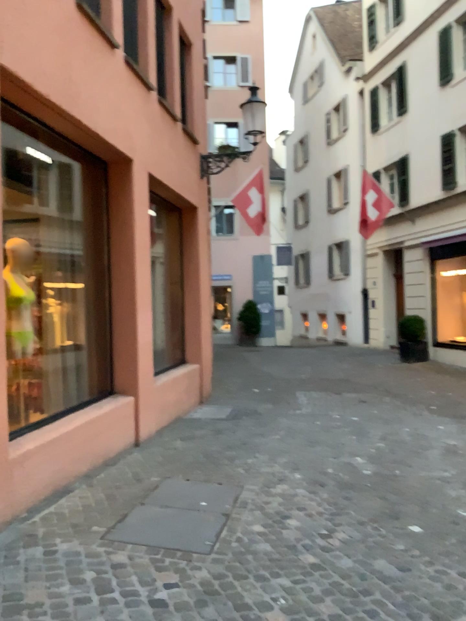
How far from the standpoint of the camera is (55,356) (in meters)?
4.79

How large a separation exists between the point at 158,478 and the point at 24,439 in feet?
4.14

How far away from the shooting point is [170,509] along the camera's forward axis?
3.75 meters

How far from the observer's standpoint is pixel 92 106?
480 cm

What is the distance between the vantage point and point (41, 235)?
465cm

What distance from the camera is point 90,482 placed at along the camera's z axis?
415 cm

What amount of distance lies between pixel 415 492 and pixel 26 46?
15.0ft

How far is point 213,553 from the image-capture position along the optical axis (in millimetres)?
3109

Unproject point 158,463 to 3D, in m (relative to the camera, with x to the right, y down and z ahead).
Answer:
(-0.67, 1.43, 4.67)

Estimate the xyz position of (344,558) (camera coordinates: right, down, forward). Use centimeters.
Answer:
(68, 154, 316)

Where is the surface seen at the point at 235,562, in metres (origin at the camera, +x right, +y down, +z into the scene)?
(0.02, 1.49, 3.00)

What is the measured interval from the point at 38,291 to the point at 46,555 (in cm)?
234

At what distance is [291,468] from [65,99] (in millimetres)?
3740

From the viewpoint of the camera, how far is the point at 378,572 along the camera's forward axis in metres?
3.01

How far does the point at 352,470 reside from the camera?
15.6 feet

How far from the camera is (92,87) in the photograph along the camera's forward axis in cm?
486
